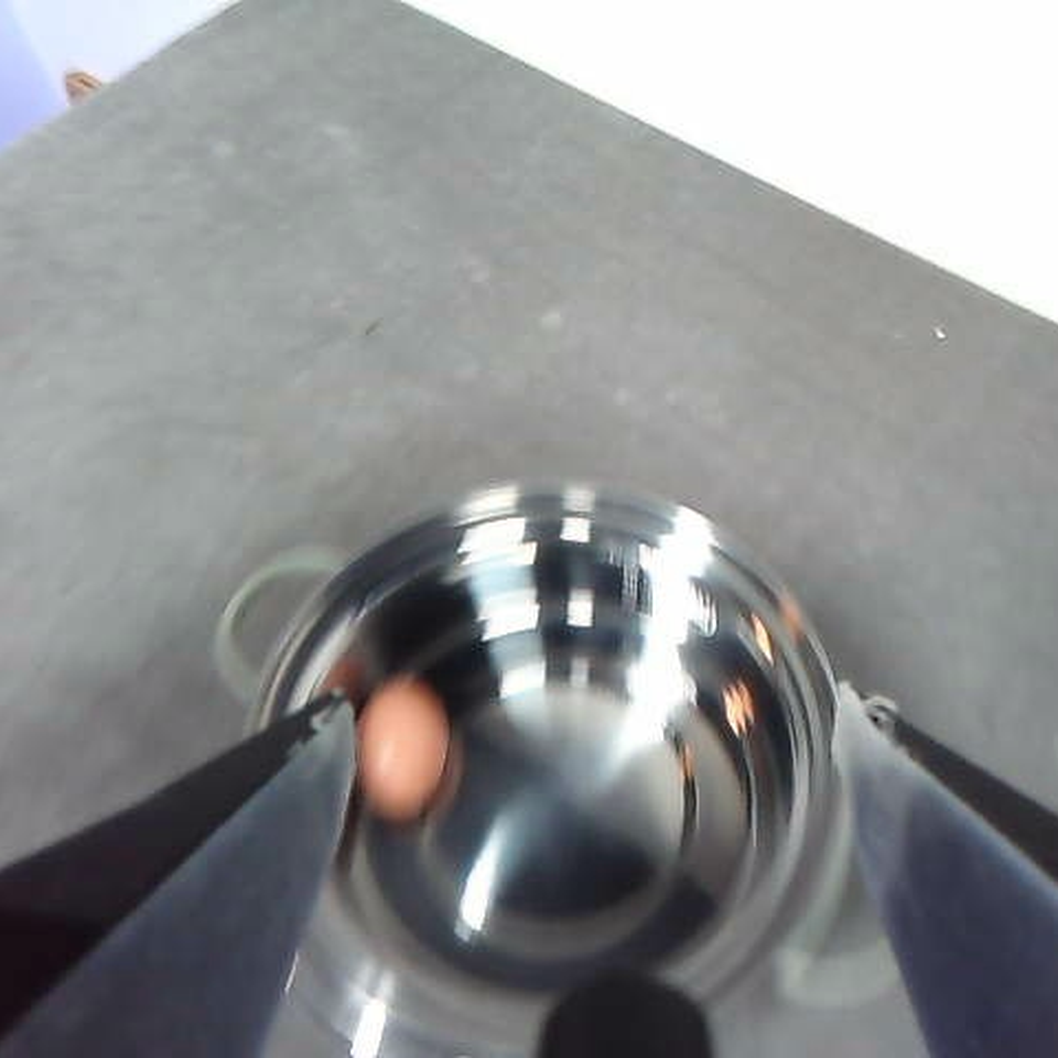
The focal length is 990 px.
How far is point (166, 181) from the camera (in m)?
0.721
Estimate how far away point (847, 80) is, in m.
0.627
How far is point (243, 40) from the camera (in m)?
0.800
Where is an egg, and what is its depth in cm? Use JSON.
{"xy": [402, 728], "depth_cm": 41.8}
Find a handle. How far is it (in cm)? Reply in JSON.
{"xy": [239, 673], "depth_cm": 53.7}
